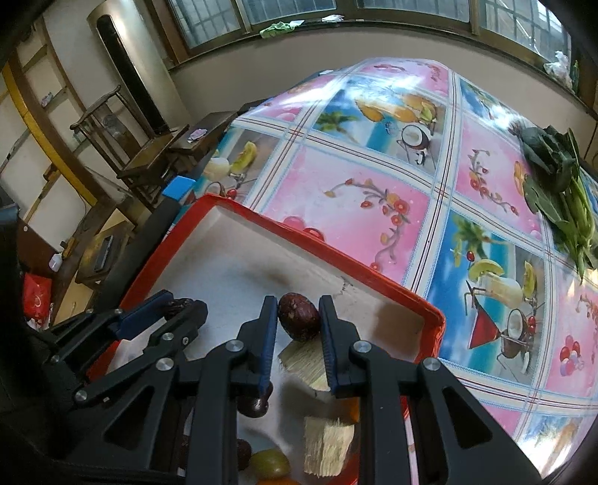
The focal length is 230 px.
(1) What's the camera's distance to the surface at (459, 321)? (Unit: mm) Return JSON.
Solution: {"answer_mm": 120}
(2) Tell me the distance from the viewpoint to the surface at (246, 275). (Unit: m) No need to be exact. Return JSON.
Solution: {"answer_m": 0.16}
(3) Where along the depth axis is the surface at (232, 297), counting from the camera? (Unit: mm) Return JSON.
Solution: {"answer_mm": 153}
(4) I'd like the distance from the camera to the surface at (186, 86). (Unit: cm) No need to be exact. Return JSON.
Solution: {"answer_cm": 120}
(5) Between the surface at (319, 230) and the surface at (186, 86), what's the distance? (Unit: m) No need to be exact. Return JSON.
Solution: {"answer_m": 1.72}
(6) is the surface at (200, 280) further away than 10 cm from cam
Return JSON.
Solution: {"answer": true}
